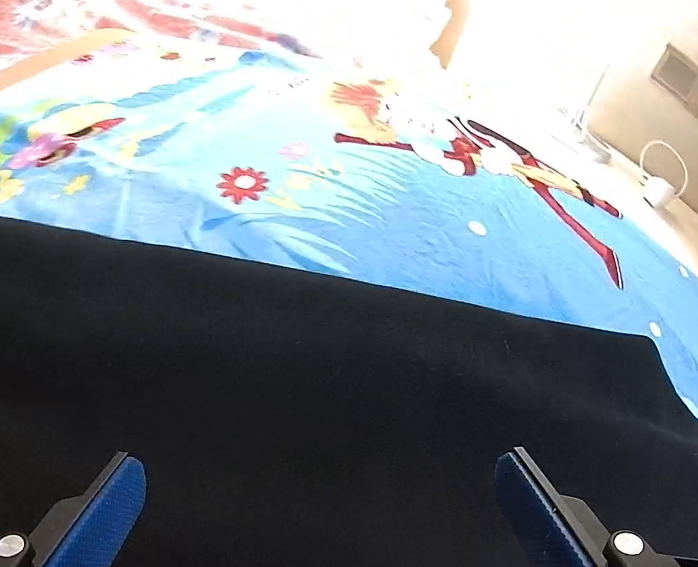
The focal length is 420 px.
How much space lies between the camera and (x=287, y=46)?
0.472 meters

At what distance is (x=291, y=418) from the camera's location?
0.480 feet

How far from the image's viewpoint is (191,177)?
25.5 centimetres

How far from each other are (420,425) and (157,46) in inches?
21.27

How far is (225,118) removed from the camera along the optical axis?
0.324 meters

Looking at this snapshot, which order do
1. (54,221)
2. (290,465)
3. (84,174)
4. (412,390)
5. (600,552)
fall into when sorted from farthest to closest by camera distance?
(84,174), (54,221), (412,390), (290,465), (600,552)

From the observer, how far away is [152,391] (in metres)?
0.142

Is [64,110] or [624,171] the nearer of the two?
[64,110]

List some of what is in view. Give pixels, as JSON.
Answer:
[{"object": "wall socket", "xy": [693, 91]}]

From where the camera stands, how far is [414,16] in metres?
0.586

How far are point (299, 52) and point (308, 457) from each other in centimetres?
48.1

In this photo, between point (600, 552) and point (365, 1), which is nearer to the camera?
point (600, 552)

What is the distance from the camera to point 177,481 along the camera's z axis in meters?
0.123

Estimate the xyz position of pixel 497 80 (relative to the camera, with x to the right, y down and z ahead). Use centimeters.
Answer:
(27.1, -37.6, 67.8)

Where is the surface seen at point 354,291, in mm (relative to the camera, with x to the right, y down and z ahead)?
(2, 3, 180)

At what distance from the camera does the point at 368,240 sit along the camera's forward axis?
0.246 metres

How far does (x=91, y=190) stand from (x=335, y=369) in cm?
20.7

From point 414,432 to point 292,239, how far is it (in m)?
0.126
